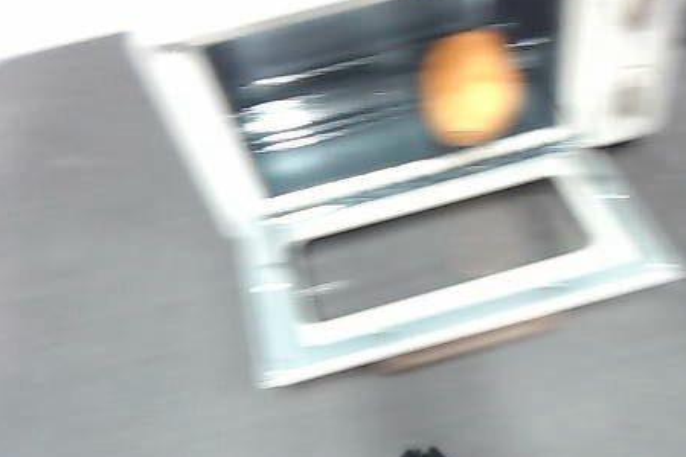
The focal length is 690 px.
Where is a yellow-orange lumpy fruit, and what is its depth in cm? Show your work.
Position in the image: (473, 86)
Edges: (453, 36), (487, 139)
Size in the image = √((487 - 453)² + (139 - 36)²) = 108 px
Real size ≈ 8.0 cm
Depth = focal length × real size / size in the image = 690 × 8.0 / 108 = 51.1 cm
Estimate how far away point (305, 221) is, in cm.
55.9
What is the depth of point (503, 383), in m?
0.492
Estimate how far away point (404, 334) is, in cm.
51.9
